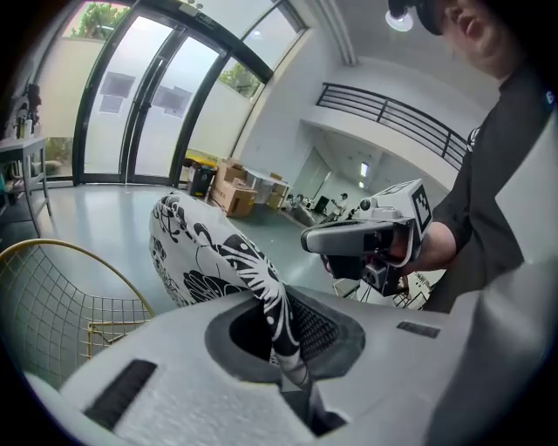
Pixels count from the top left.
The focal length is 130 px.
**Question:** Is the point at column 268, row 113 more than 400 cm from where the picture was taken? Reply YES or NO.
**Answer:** NO

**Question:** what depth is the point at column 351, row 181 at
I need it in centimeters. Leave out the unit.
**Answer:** 567.2

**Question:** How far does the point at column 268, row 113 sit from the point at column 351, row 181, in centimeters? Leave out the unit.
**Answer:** 515.3

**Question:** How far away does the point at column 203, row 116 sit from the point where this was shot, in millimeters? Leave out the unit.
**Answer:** 1581

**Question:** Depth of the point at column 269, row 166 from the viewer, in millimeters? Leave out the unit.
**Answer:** 3034

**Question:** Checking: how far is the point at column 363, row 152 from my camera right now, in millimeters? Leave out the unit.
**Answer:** 3081

